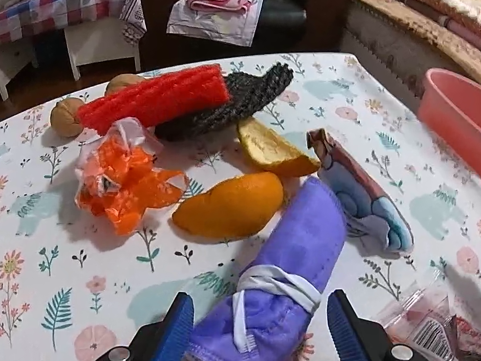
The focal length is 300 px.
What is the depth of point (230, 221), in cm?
15.2
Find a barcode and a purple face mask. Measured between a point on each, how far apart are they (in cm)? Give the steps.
Barcode: at (431, 338), depth: about 10.8 cm
Purple face mask: at (250, 333), depth: about 10.8 cm
Offset across the image: about 8.0 cm
Depth offset = 10.8 - 10.8 = 0.0 cm
Straight-line distance = sqrt(offset across the image^2 + depth offset^2) = sqrt(8.0^2 + 0.0^2) = 8.0 cm
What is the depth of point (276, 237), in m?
0.131
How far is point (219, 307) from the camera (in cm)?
11.7
